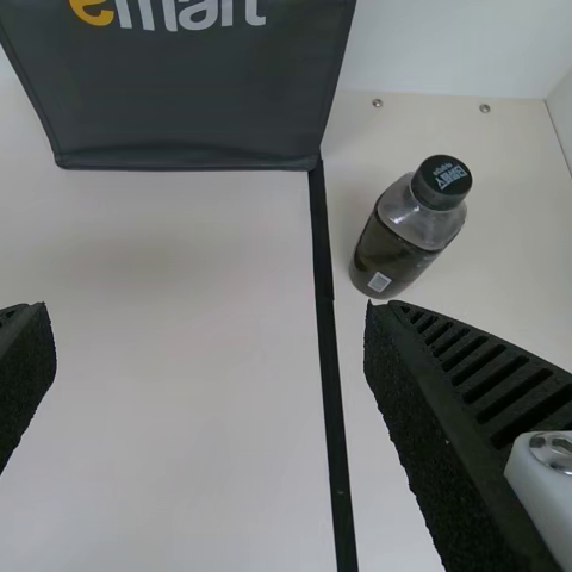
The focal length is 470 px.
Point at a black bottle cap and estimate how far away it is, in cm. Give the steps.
Pixel: (441, 181)
Endpoints: (424, 205), (458, 160)
Apparent span = √((458 − 424)² + (205 − 160)²) = 56 px
True span ≈ 4.1 cm
Depth = focal length × true span ÷ apparent span = 470 × 4.1 ÷ 56 = 34.4 cm
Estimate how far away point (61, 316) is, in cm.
45.4
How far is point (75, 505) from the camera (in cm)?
38.4
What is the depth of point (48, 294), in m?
0.463
